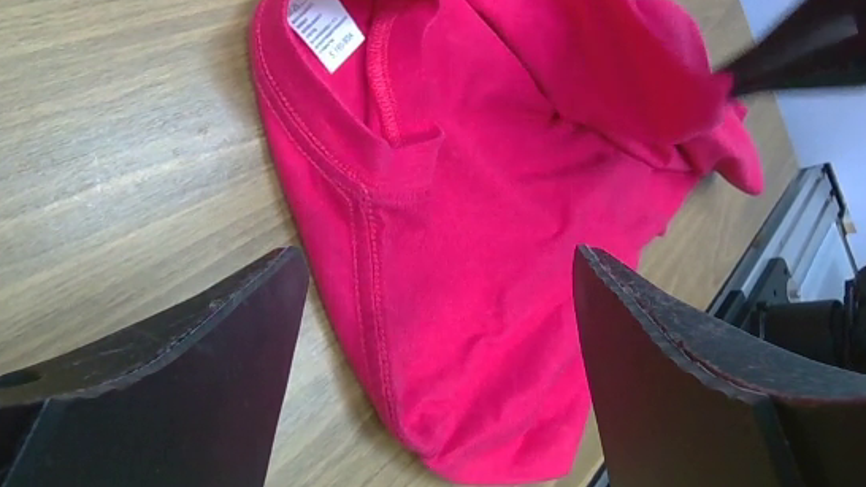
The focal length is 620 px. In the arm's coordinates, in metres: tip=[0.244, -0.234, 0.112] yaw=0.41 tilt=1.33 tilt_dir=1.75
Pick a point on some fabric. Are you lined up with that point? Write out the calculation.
Fabric: at (524, 111)
Where the gripper would land if it went straight down: (250, 311)
Error right in the picture ≈ 0.136 m
Error up in the picture ≈ 0.121 m
Picture right, in the arm's axes = (cos(yaw), sin(yaw)) = (cos(0.41), sin(0.41)) = (0.917, 0.399)
Picture up, in the arm's axes = (-sin(yaw), cos(yaw)) = (-0.399, 0.917)
Move = error right × picture right + error up × picture up = 0.136 × (0.917, 0.399) + 0.121 × (-0.399, 0.917) = (0.076, 0.165) m
Goal = tip + move = (0.244, -0.234) + (0.076, 0.165) = (0.320, -0.069) m
Distance to move = √(0.076² + 0.165²) = 0.182 m
Lined up (within 0.02 m)? 0.182 ≥ 0.02, so no
